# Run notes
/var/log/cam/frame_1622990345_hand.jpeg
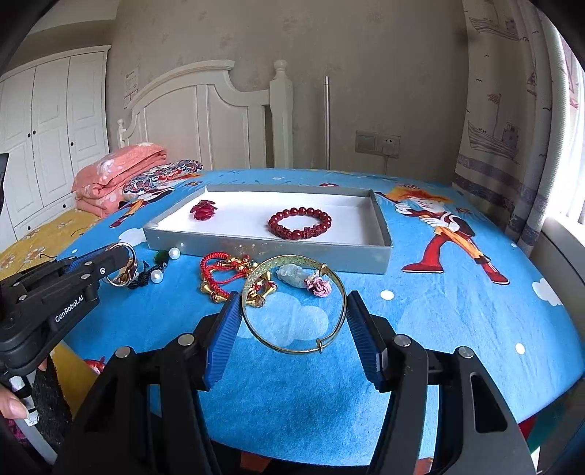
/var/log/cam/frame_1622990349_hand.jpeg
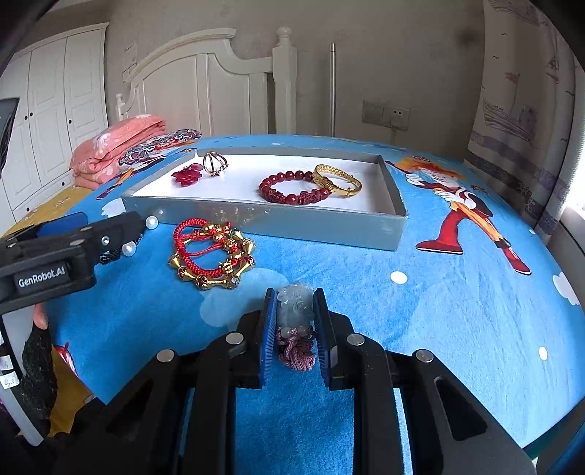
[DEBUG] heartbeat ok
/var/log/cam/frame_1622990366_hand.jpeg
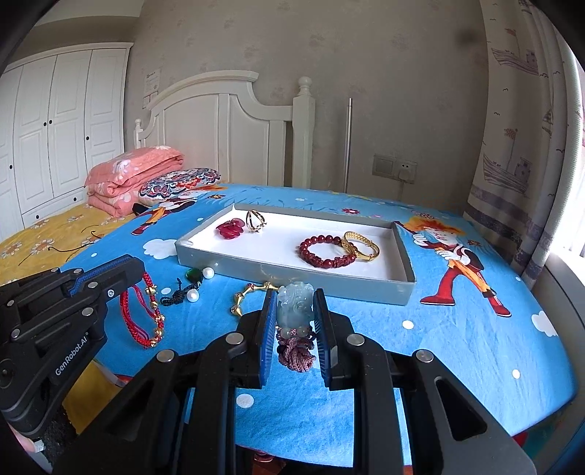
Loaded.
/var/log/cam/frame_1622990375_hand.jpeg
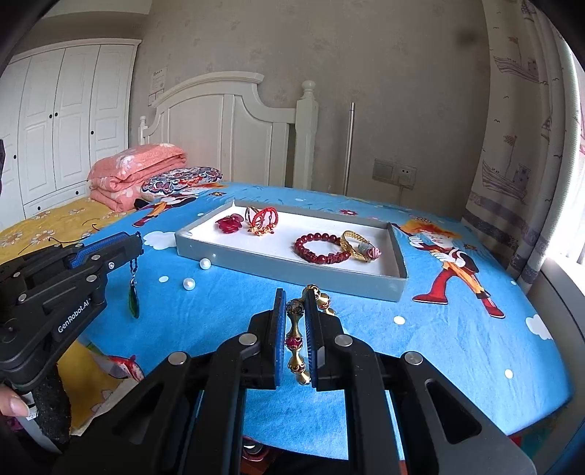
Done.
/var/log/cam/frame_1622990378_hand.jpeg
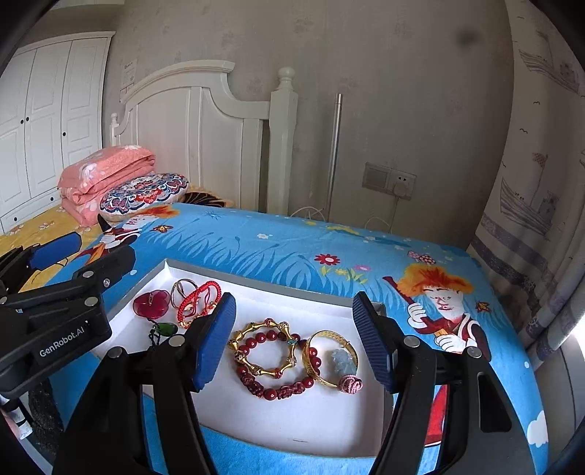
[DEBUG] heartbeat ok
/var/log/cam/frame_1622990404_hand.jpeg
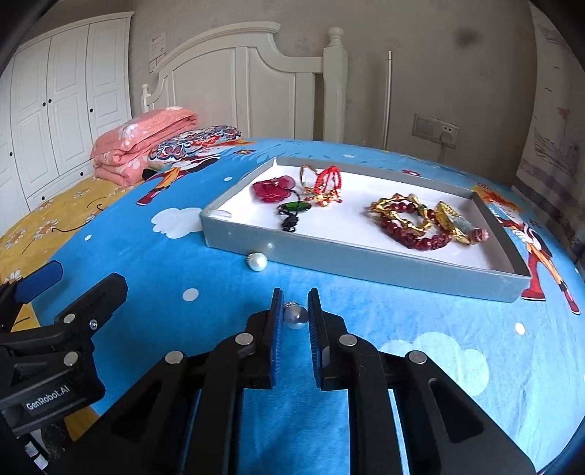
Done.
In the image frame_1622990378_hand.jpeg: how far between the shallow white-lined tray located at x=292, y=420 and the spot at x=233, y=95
about 100.7 centimeters
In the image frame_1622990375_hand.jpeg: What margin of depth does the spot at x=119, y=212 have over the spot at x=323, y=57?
about 15.8 centimeters
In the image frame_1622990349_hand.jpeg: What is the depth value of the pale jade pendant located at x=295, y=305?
about 10.9 centimeters
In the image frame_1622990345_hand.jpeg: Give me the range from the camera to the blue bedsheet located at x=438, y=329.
about 14.4 centimeters
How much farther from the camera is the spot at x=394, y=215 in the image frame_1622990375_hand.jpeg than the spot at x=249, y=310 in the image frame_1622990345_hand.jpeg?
33.0 centimeters
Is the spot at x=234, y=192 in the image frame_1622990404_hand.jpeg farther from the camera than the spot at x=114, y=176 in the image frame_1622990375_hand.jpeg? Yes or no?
no
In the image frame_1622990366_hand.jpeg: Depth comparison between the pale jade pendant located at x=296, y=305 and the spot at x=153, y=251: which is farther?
the spot at x=153, y=251
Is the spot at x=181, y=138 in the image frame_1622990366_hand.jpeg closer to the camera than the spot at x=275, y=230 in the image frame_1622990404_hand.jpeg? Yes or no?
no
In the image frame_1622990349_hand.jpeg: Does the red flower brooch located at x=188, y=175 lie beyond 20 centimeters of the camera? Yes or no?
yes
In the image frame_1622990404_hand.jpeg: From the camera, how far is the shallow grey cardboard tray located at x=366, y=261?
about 14.8 centimeters
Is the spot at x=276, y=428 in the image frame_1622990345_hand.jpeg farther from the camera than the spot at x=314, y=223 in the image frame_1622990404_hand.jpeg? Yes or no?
no
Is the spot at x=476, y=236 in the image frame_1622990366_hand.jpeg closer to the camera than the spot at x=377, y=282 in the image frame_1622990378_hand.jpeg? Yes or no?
no
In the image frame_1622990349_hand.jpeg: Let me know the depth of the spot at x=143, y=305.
about 12.7 centimeters
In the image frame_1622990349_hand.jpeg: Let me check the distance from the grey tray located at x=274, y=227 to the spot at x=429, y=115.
about 79.1 centimeters
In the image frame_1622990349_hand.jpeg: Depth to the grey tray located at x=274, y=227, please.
about 17.9 centimeters
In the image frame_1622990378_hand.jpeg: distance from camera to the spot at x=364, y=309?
about 10.2 centimeters
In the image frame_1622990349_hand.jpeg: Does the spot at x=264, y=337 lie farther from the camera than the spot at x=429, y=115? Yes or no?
no
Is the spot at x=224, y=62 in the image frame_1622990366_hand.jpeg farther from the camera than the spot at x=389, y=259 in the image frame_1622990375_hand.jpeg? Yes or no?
yes
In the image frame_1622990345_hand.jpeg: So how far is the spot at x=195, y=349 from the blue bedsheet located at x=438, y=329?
about 17.3 centimeters
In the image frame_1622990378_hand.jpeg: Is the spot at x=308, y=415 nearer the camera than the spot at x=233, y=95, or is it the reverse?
the spot at x=308, y=415
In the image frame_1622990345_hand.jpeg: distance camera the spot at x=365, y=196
about 33.9 centimeters
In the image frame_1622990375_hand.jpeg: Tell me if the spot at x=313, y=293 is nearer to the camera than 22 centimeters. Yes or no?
yes
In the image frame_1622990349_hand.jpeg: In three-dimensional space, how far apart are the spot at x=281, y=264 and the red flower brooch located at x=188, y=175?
about 19.9 centimeters
